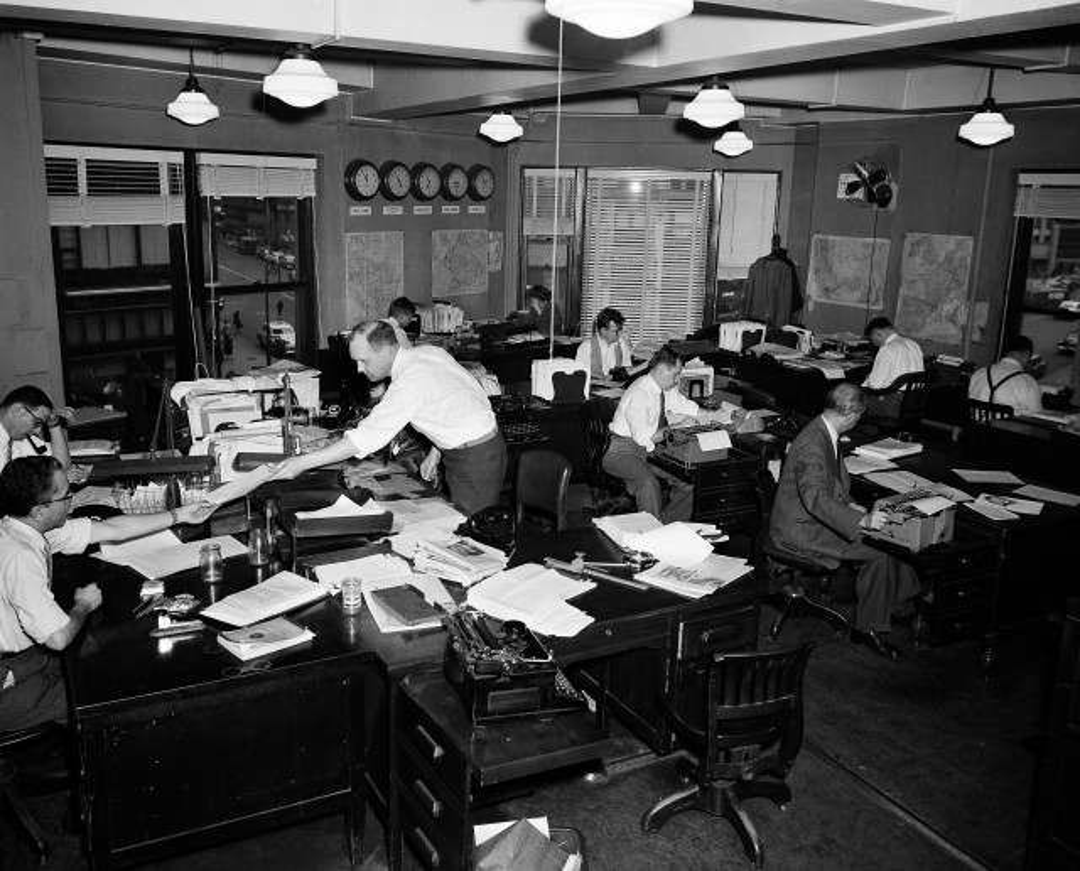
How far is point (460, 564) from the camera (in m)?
4.102
